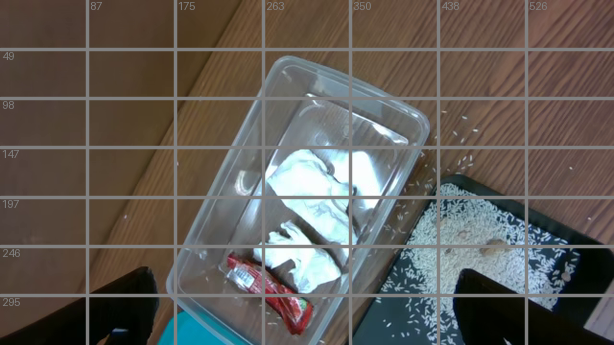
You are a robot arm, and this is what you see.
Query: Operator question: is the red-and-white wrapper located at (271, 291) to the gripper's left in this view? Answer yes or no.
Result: yes
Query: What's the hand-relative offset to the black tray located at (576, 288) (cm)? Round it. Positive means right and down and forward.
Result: (29, 19, 18)
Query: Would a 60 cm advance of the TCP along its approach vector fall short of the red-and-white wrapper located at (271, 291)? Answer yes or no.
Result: no
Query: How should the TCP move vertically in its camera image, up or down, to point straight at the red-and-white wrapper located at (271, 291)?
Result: down
